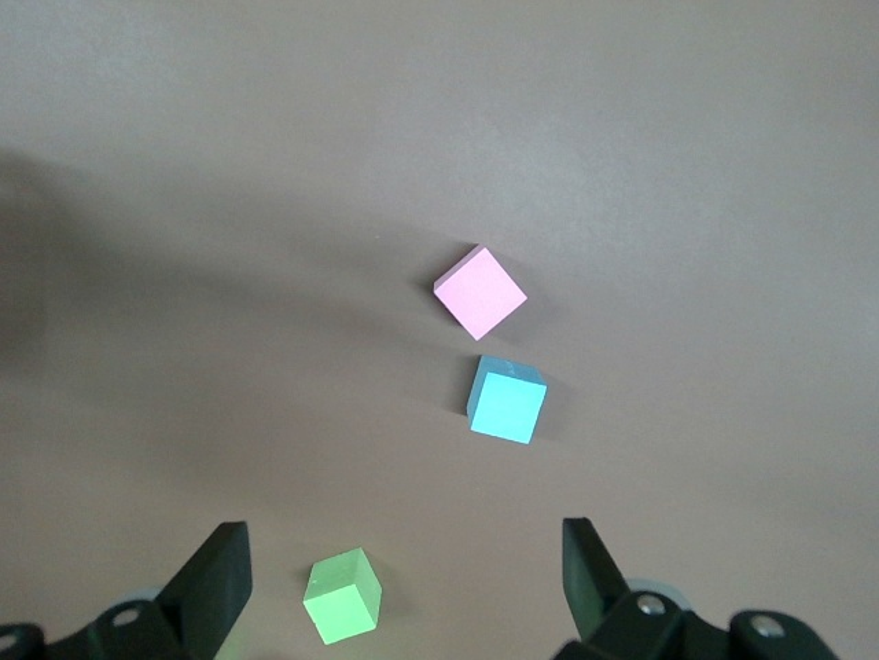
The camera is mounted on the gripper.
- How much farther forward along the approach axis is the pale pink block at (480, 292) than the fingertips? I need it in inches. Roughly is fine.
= 12
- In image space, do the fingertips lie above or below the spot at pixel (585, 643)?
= above
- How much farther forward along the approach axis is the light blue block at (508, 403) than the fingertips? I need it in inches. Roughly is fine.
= 13
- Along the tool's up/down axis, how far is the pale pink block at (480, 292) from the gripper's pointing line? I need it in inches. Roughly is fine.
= up: 2
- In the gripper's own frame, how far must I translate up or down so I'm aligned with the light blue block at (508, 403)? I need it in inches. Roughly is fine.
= down: 2
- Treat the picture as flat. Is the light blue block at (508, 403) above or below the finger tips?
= above
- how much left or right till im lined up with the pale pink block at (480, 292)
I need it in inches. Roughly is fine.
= right: 2
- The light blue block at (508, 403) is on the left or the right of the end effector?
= right
